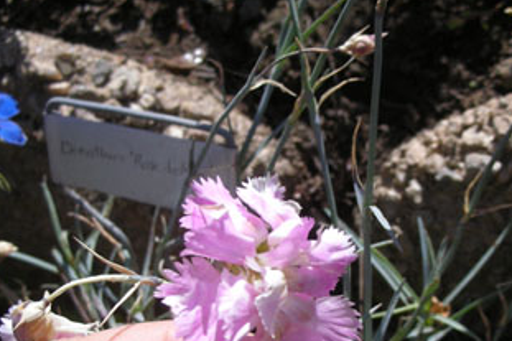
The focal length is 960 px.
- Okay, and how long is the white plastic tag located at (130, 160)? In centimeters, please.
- 6.1 cm
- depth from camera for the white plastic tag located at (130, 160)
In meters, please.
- 0.313 m
